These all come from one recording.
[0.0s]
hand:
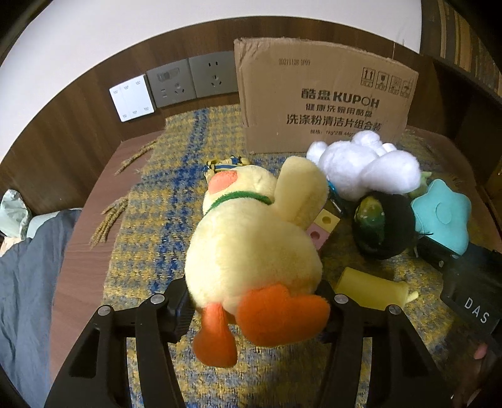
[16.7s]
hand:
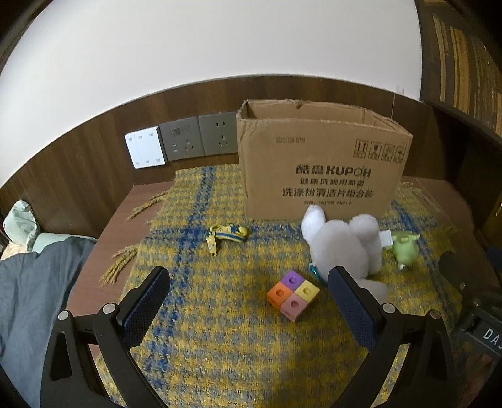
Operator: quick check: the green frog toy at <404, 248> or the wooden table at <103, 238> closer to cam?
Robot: The green frog toy.
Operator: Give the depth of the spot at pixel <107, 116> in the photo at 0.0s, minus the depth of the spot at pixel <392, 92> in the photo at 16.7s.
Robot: 5 cm.
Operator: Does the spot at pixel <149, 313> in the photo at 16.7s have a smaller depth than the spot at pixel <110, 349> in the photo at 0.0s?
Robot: No.
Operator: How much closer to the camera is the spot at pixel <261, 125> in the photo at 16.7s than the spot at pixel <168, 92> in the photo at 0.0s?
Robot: 10 cm.
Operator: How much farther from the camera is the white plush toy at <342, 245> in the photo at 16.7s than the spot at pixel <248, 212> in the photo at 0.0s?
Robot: 9 cm.
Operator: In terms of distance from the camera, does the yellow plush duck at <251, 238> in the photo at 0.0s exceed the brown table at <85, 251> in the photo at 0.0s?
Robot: No.
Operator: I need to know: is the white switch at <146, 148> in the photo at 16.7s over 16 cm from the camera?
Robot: Yes.
